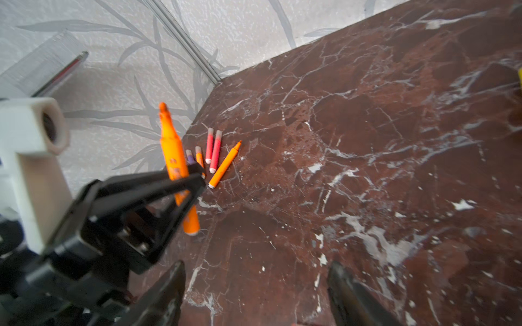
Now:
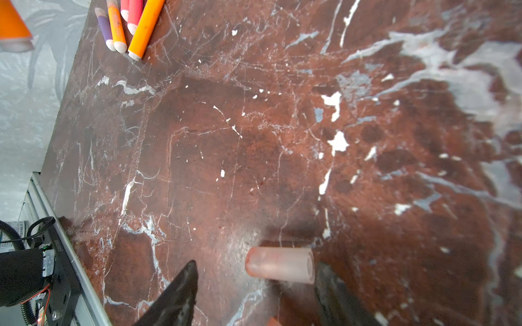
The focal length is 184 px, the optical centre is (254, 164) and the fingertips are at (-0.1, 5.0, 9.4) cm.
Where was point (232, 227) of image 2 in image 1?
[267, 304]
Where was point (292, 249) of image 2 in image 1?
[301, 318]
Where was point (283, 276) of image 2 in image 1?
out of view
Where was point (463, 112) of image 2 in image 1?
[369, 253]
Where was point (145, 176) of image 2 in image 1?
[210, 264]
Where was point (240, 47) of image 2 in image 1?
[275, 198]
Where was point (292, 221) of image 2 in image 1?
[301, 301]
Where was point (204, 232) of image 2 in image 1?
[250, 306]
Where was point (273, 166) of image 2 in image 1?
[292, 267]
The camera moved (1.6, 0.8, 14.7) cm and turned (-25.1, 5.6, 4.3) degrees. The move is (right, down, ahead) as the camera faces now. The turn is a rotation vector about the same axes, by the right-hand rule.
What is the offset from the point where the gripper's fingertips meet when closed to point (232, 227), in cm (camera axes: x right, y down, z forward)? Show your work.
In image 1: (267, 304)
Lens distortion: small, but non-square pixels can throw off triangulation
Estimated depth ≈ 12.9 cm
Right of the camera ≈ -1.5 cm
Down from the camera ≈ 4.2 cm
Offset = (right, down, depth) − fingertips = (-1.5, 4.2, 12.9) − (-0.1, 5.0, 9.4) = (-1.4, -0.8, 3.5) cm
Would closing now pinch that exact spot? no
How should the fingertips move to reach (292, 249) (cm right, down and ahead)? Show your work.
In image 1: (301, 318)
Lens distortion: small, but non-square pixels can throw off triangulation
Estimated depth ≈ 10.0 cm
Right of the camera ≈ 2.1 cm
Down from the camera ≈ 4.3 cm
Offset = (right, down, depth) − fingertips = (2.1, 4.3, 10.0) − (-0.1, 5.0, 9.4) = (2.2, -0.7, 0.6) cm
Would closing now pinch that exact spot? maybe
